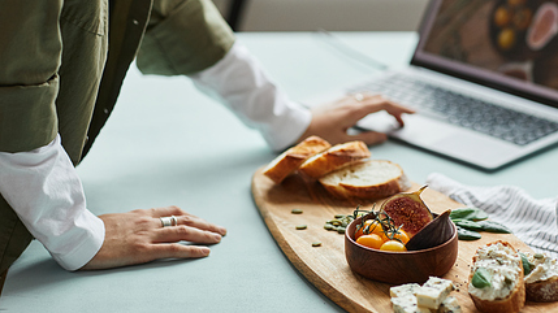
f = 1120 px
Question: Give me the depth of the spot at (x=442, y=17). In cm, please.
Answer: 165.5 centimetres.

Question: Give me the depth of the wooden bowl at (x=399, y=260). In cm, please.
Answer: 106.3 centimetres.

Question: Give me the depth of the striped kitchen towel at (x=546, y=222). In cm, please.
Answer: 120.7 centimetres.

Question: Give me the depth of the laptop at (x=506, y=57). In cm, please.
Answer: 158.3 centimetres.

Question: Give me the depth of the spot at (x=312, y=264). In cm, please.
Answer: 111.9 centimetres.

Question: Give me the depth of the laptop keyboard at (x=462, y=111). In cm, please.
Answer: 151.4 centimetres.

